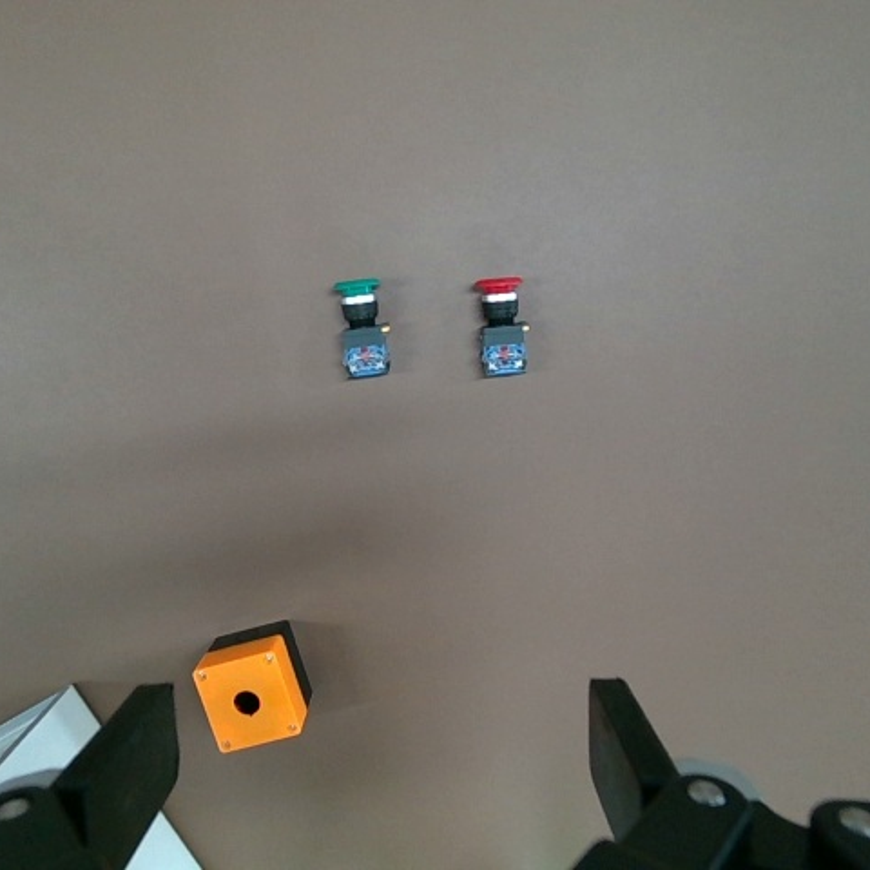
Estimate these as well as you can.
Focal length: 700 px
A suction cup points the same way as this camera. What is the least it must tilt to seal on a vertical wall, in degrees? 80
